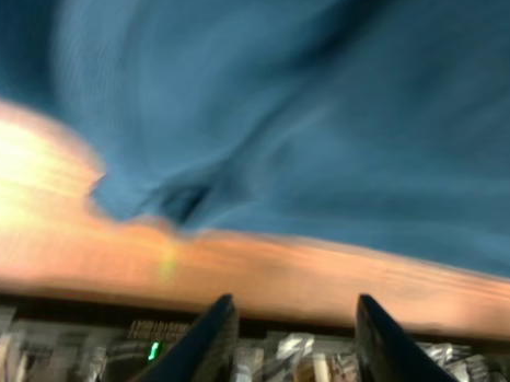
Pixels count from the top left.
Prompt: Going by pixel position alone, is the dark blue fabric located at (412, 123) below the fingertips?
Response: no

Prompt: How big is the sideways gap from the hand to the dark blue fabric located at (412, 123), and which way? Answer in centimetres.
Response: right: 5.4

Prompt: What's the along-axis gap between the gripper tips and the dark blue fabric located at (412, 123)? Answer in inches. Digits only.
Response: 3.7

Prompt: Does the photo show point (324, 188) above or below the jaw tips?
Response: above

